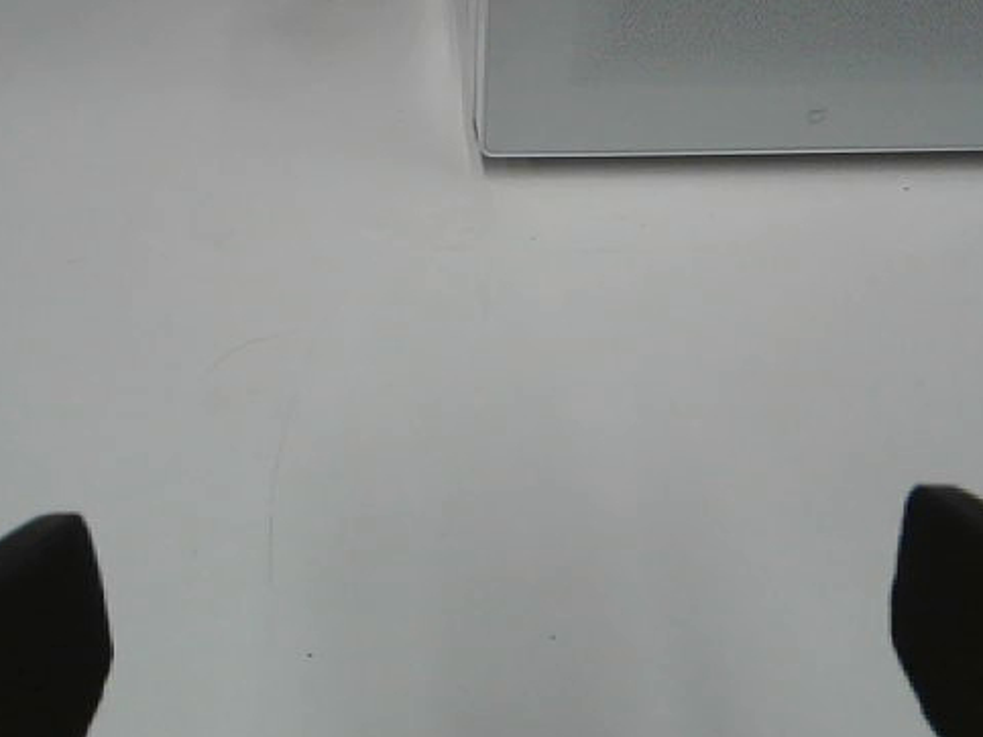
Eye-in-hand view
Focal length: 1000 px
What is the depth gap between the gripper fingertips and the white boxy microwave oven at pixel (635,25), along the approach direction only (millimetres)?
386 millimetres
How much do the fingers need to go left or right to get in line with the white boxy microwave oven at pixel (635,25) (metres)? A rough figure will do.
Right: 0.07 metres
